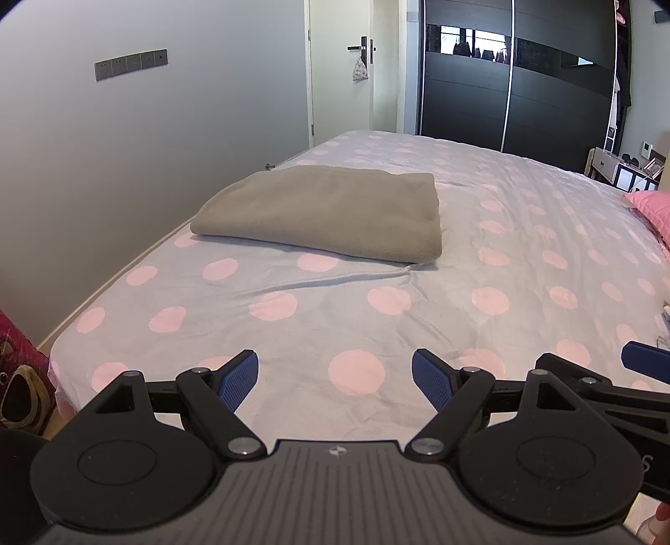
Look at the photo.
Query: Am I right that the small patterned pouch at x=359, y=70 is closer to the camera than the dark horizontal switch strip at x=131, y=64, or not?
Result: No
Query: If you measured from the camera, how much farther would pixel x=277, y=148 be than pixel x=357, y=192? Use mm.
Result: Approximately 1643 mm
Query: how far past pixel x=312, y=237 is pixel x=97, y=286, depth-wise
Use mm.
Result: Approximately 624 mm
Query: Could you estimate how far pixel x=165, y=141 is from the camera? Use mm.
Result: Approximately 1353 mm
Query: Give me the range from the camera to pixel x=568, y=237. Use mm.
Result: Approximately 690 mm
